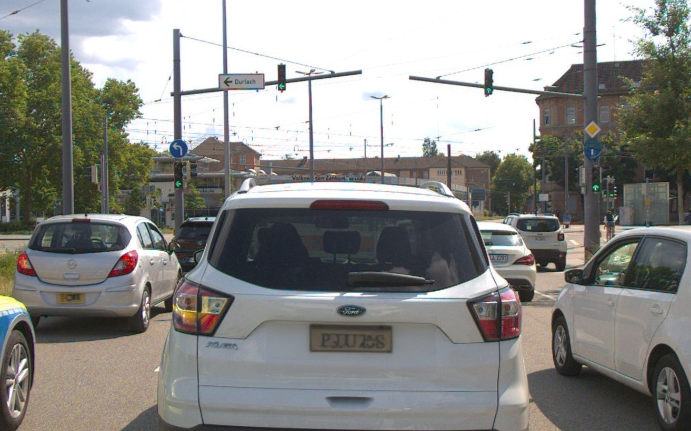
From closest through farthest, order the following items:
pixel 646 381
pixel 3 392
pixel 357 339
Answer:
pixel 357 339
pixel 3 392
pixel 646 381

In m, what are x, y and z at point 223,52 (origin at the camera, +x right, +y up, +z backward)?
(-5.03, 6.41, -34.94)

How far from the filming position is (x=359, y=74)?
28117 mm

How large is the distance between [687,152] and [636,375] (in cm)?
1343

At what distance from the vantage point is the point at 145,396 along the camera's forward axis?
7.11 m

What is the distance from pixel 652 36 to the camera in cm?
2077

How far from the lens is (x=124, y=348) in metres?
9.68

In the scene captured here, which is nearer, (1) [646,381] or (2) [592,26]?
(1) [646,381]

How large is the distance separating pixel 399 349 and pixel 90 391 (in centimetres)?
439

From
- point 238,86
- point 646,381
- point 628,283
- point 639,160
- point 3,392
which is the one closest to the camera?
point 3,392

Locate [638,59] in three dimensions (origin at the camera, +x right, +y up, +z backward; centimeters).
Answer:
(676, 344, -1993)

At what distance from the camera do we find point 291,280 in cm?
356

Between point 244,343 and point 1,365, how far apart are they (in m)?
2.42

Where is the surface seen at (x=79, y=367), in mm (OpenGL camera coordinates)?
(-2645, -1438, -8338)

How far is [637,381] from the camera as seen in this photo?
684 cm

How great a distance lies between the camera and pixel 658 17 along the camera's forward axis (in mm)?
20554

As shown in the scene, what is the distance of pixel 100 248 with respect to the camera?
10411 millimetres

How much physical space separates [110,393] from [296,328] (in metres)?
4.47

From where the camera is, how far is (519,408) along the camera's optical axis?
3.67 metres

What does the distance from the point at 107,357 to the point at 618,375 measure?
202 inches

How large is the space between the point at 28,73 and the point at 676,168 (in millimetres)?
68294

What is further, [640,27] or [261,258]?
[640,27]
